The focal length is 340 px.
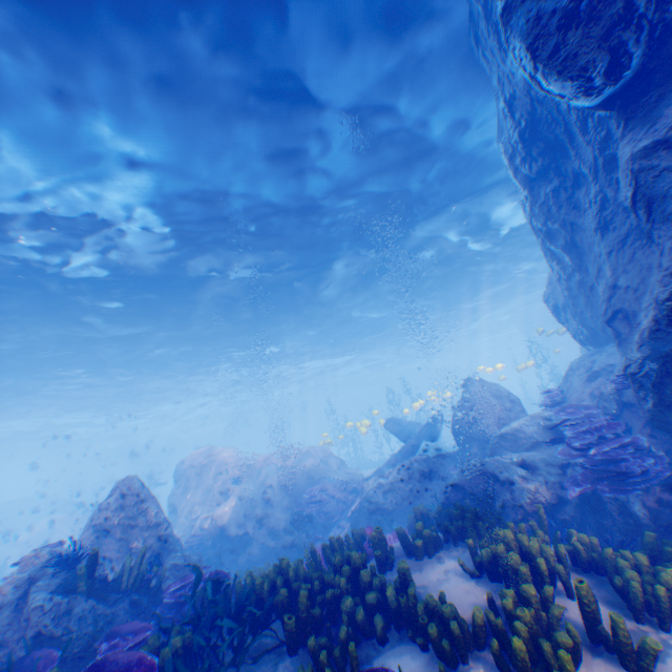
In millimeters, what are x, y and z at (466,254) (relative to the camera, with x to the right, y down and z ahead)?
(8213, -5112, 21109)

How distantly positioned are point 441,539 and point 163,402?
39.4m

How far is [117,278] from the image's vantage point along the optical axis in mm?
14281

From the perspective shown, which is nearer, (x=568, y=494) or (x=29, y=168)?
(x=568, y=494)

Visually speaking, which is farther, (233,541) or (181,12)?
(233,541)

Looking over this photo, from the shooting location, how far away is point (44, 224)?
418 inches

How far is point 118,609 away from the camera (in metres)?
6.14

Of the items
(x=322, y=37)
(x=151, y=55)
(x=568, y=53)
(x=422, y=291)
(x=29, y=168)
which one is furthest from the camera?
(x=422, y=291)

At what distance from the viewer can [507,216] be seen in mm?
17812

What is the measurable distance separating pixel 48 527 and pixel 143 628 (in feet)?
116

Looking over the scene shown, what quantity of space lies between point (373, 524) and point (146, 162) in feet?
48.6

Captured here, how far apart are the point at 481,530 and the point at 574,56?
773 cm

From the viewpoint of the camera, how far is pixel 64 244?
38.2 ft

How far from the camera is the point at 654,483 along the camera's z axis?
6617mm

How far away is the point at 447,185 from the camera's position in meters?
14.0

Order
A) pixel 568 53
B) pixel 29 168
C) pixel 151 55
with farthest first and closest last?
pixel 29 168
pixel 151 55
pixel 568 53

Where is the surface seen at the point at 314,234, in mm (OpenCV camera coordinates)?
(-953, -4488, 14883)

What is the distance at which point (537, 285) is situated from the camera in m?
32.0

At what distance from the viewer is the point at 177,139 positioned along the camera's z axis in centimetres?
906

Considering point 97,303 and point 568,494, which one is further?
point 97,303

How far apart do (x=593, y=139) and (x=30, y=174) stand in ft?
44.7

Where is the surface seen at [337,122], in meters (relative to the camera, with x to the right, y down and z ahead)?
(0.05, -6.24, 9.81)

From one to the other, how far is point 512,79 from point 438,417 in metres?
15.2
